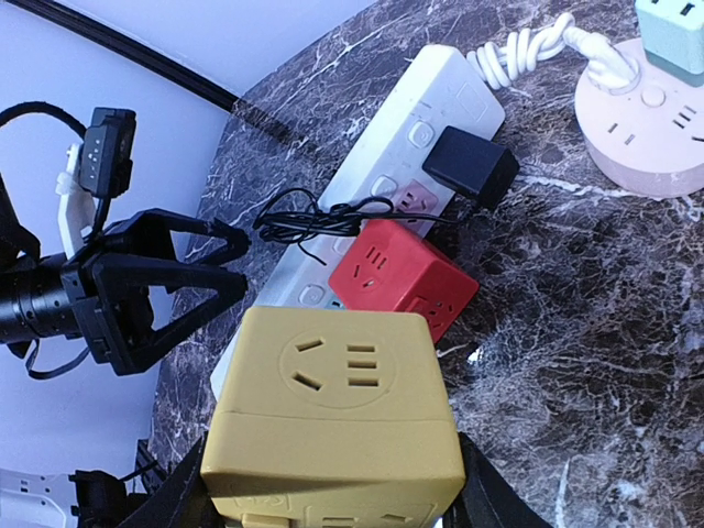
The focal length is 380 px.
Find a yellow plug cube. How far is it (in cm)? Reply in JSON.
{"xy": [336, 429], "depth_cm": 7.7}
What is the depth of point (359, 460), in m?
0.07
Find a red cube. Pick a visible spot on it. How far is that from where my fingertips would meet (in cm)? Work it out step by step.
Where the fingertips would meet: at (343, 456), depth ~ 9.4 cm
Red cube: at (396, 275), depth ~ 20.4 cm
Forward = object depth - fingertip depth = 20.4 - 9.4 = 11.0 cm
Right of the fingertips ~ 2.9 cm
Down from the fingertips ~ -4.6 cm
Distance = sqrt(forward**2 + right**2 + down**2) = sqrt(11.0**2 + 2.9**2 + (-4.6)**2) = 12.3 cm
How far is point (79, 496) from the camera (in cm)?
31.3
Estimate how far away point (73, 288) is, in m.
0.17
